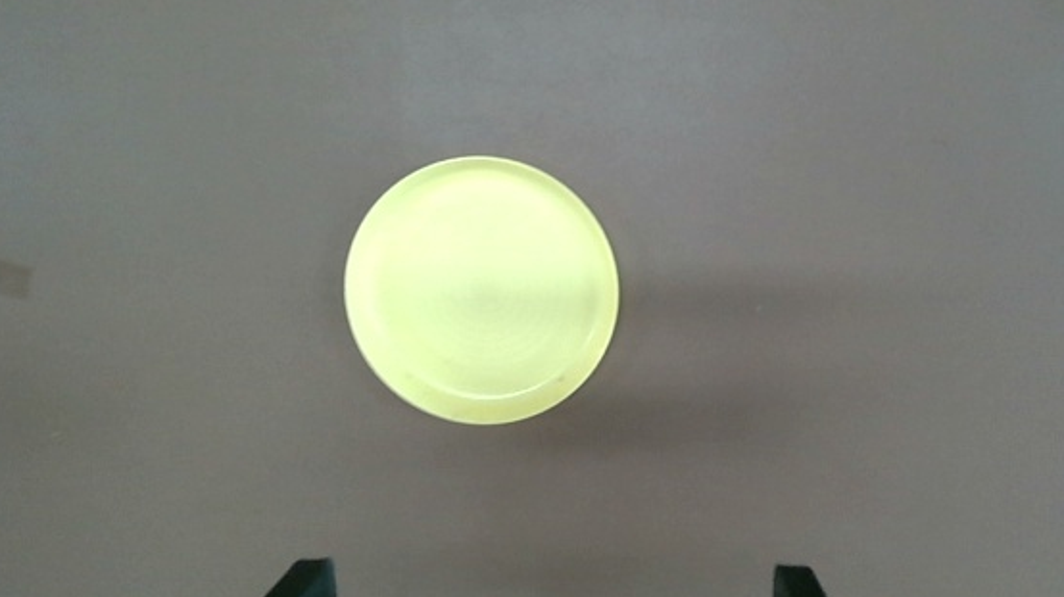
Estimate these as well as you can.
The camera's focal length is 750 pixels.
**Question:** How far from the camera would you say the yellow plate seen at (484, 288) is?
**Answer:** The yellow plate seen at (484, 288) sits about 521 mm away.

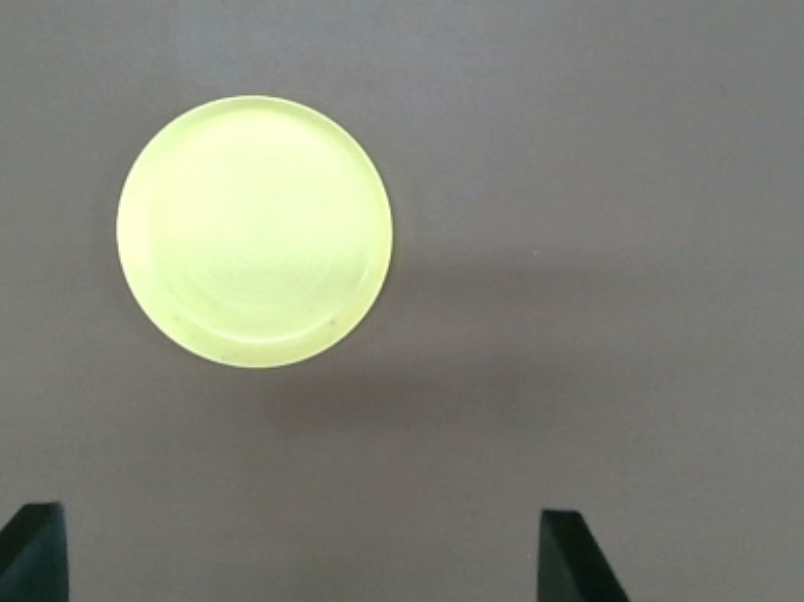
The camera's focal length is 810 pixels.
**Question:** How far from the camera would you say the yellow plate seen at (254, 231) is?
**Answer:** The yellow plate seen at (254, 231) sits about 558 mm away.

